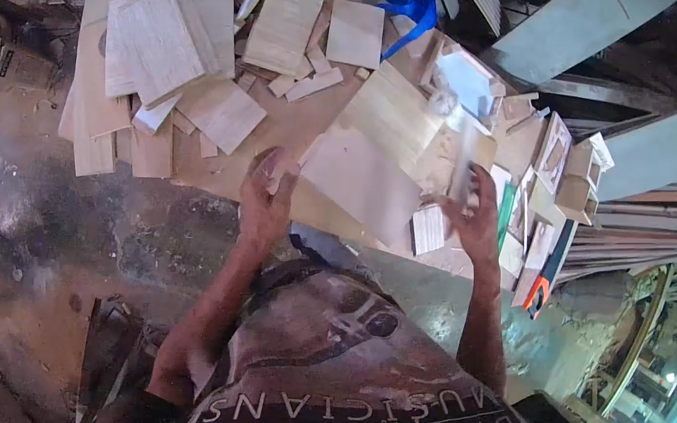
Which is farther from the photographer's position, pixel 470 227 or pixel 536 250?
pixel 536 250

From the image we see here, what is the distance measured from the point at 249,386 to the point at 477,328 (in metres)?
0.324

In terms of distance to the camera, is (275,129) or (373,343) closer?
(373,343)

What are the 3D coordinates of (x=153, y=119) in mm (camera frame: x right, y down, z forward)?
(-312, -159, 424)

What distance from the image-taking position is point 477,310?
390 millimetres

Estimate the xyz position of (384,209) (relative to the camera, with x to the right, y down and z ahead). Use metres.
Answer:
(0.082, -0.003, 0.531)

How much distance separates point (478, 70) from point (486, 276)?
0.522 metres

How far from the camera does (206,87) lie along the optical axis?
1.478 ft

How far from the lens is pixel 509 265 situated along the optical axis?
781mm

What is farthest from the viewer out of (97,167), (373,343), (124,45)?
(97,167)

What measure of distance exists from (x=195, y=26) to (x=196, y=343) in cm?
48.0

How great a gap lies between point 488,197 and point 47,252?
1.885m

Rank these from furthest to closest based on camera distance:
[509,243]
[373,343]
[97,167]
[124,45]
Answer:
[509,243]
[97,167]
[124,45]
[373,343]

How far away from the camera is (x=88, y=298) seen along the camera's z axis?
1.110 meters

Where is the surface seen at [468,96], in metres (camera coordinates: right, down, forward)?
(0.320, -0.272, 0.639)

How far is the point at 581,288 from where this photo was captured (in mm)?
2219

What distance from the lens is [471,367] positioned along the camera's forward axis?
35.5 cm

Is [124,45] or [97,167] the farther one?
[97,167]

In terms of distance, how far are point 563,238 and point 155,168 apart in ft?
4.139

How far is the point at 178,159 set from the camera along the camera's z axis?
0.489 m

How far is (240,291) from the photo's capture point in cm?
36.2

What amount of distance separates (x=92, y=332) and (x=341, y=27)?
1.826 metres

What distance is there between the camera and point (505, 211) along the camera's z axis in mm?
720
